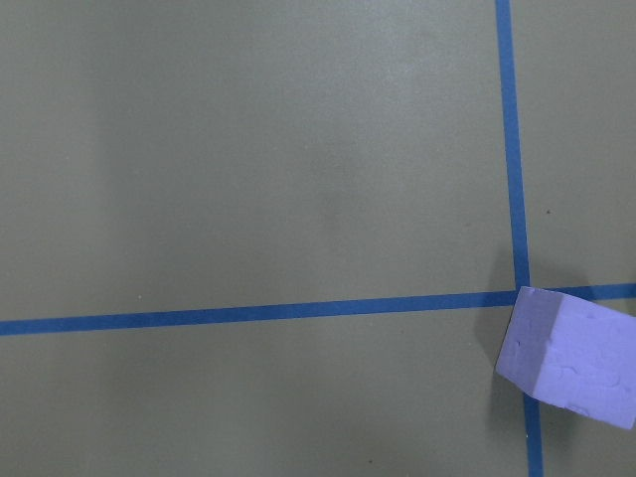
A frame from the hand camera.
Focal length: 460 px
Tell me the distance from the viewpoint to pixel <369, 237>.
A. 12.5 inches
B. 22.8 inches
A.
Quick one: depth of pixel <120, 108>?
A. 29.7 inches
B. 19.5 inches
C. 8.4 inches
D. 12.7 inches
D.
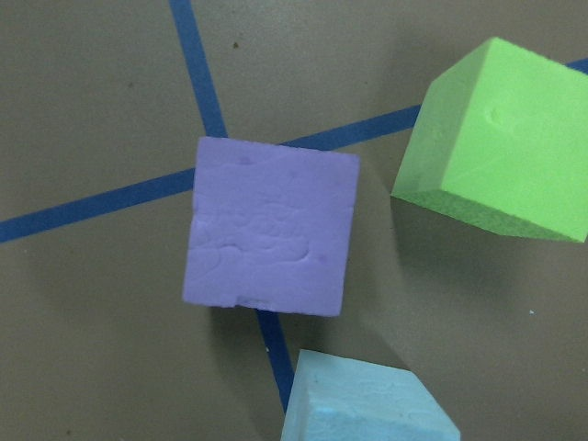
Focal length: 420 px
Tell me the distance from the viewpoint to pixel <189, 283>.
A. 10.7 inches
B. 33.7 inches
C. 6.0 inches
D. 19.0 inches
C.
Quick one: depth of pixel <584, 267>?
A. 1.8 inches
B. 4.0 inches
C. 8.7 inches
C.
